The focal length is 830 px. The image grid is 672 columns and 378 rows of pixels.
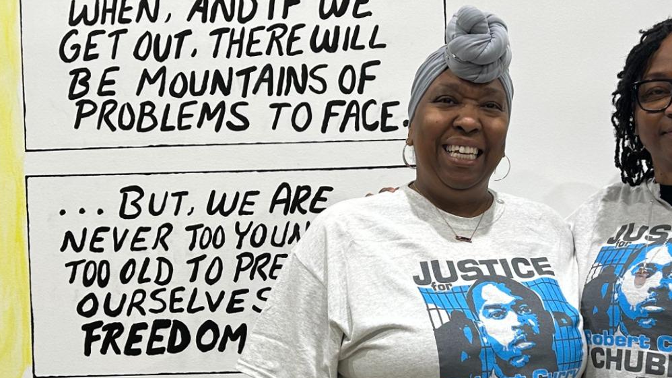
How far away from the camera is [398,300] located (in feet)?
3.99

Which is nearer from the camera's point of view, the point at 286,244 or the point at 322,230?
the point at 322,230

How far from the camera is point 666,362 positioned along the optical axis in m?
1.20

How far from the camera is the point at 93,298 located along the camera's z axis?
1886 millimetres

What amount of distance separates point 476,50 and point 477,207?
265mm

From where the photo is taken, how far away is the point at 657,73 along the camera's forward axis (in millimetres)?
1274

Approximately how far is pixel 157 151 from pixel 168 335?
0.41 m

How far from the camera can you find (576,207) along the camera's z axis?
1.84m

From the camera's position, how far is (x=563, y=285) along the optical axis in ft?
4.31

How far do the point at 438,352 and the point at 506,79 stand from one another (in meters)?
0.45

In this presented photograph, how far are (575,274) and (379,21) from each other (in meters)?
0.76

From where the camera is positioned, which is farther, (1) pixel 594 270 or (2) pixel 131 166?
(2) pixel 131 166

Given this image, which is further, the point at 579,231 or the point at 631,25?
the point at 631,25

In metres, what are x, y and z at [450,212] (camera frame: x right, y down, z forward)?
(0.19, 0.04, 1.34)

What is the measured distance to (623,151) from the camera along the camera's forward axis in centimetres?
146

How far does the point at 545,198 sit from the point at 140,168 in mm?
915

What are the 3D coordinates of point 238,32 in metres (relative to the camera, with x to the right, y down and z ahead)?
(-0.22, -0.35, 1.85)

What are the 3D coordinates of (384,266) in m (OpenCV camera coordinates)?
(0.07, 0.12, 1.24)

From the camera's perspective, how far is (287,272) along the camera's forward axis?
128cm

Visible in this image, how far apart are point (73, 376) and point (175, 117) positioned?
0.62 meters

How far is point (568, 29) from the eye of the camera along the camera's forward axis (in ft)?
5.96
